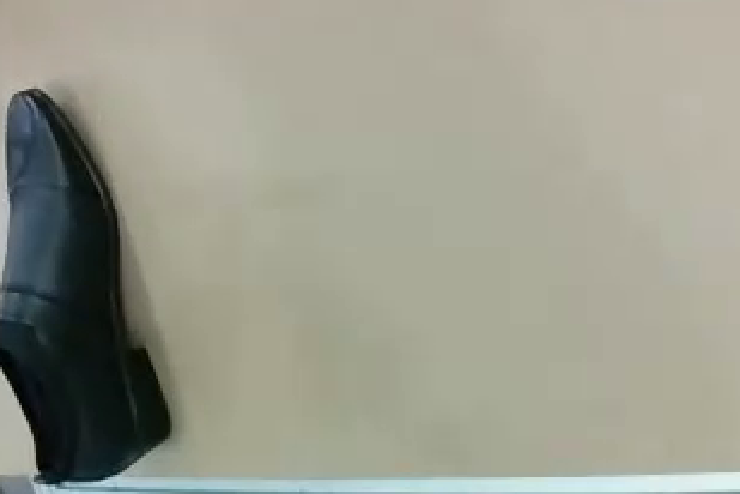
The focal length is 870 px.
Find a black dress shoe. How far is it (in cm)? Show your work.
Pixel: (85, 387)
Opposite edges: (7, 111), (102, 478)
Apparent span = sqrt((102 - 7)^2 + (478 - 111)^2) = 379 px
Physical span: about 26.6 cm
Distance from the camera = focal length * physical span / apparent span = 870 * 26.6 / 379 = 61.1 cm
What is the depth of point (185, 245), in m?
0.544
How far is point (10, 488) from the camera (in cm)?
309.2
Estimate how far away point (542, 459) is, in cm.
42.5
